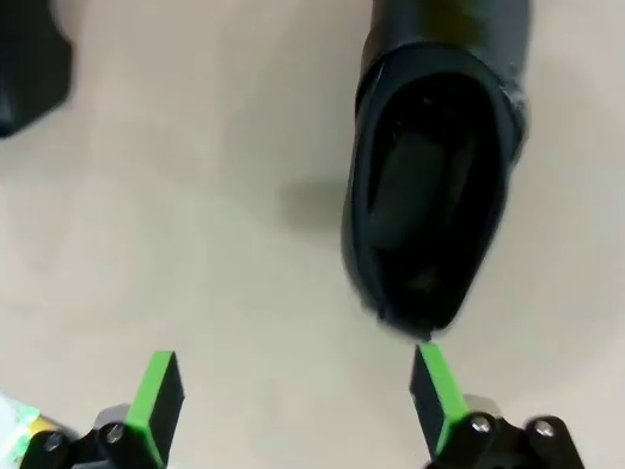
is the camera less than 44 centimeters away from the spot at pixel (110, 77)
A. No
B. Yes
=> B
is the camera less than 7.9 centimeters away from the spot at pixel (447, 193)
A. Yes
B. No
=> B
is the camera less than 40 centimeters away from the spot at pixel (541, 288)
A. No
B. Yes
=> B
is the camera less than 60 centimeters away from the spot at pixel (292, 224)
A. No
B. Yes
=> B
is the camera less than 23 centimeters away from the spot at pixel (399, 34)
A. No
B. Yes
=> B
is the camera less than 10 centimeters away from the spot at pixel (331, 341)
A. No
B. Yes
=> A
